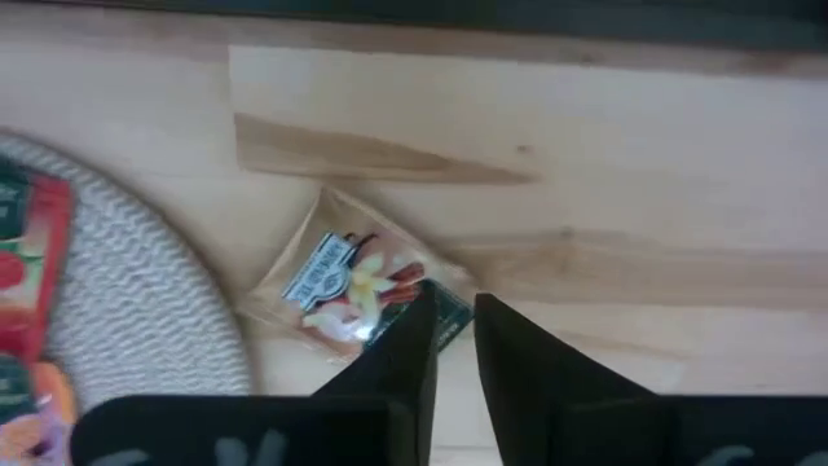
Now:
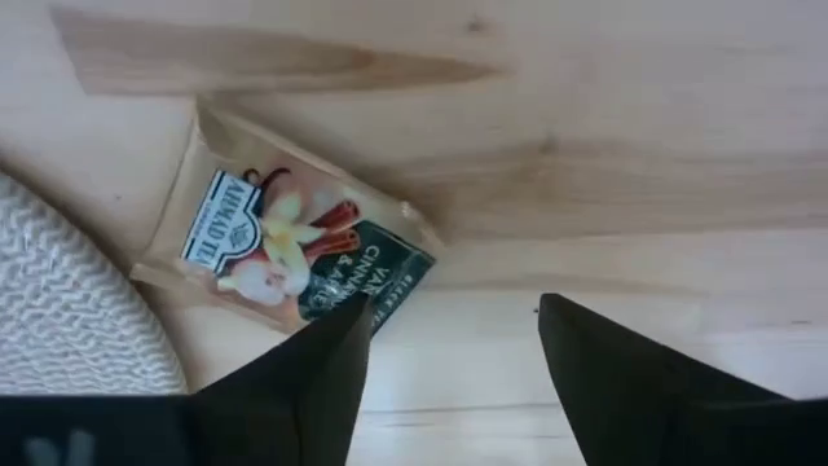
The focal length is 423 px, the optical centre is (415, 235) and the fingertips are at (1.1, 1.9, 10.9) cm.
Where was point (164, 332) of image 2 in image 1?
[249, 358]
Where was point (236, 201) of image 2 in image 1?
[335, 255]
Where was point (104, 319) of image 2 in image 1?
[207, 342]
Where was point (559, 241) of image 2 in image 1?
[572, 305]
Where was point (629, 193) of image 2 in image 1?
[628, 272]
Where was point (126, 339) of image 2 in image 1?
[219, 361]
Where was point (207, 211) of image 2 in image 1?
[312, 261]
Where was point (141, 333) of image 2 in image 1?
[233, 356]
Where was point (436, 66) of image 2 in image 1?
[493, 172]
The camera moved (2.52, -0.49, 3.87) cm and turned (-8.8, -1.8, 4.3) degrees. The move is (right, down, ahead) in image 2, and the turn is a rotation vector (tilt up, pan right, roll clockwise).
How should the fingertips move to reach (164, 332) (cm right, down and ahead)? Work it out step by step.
Same point in image 1: (249, 358)
Lens distortion: small
Without the rotation = (249, 358) rotated by (8.8, 1.8, -4.3) degrees = (276, 300)
Disparity in x = 276 - 164 = 112 px
Pixels from centre = 276 - 415 = -139 px
Depth = (focal length * move right - pixels from centre * move ahead) / disparity = (423 * 2.52 - (-139) * 3.87) / 112 = (1065.96 - (-537.93)) / 112 = 1603.89 / 112 = 14.3 cm
Right of the camera = (x - centre x) * depth / focal length = (164 - 415) * 14.3 / 423 = -8.5 cm
Down from the camera = (y - centre y) * depth / focal length = (332 - 235) * 14.3 / 423 = 3.3 cm
Offset = (right, down, depth) - fingertips = (-8.5, 3.3, 14.3) - (1.1, 1.9, 10.9) = (-9.6, 1.4, 3.4) cm
Between the fingers? no
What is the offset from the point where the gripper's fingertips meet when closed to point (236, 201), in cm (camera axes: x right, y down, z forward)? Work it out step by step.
Same point in image 1: (335, 255)
Lens distortion: small
Without the rotation = (335, 255) rotated by (8.8, 1.8, -4.3) degrees = (348, 195)
Disparity in x = 348 - 236 = 112 px
Pixels from centre = 348 - 415 = -67 px
Depth = (focal length * move right - pixels from centre * move ahead) / disparity = (423 * 2.52 - (-67) * 3.87) / 112 = (1065.96 - (-259.29)) / 112 = 1325.25 / 112 = 11.8 cm
Right of the camera = (x - centre x) * depth / focal length = (236 - 415) * 11.8 / 423 = -5.0 cm
Down from the camera = (y - centre y) * depth / focal length = (201 - 235) * 11.8 / 423 = -0.9 cm
Offset = (right, down, depth) - fingertips = (-5.0, -0.9, 11.8) - (1.1, 1.9, 10.9) = (-6.1, -2.8, 0.9) cm
Between the fingers? no
